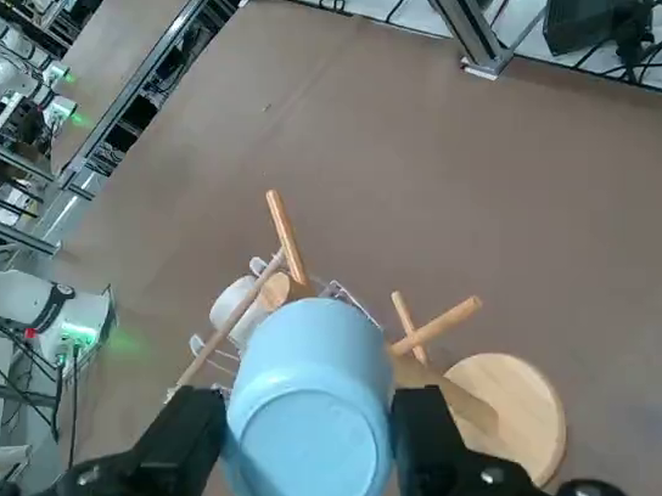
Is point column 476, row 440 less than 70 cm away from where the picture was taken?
Yes

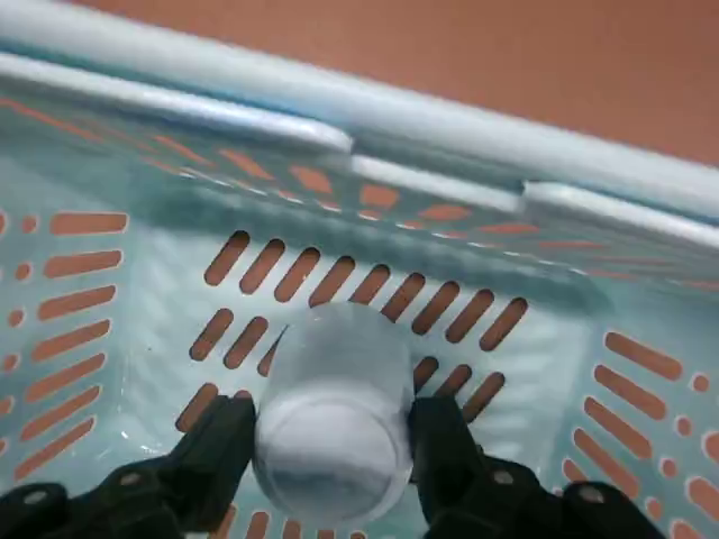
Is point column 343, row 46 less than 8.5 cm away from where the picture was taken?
No

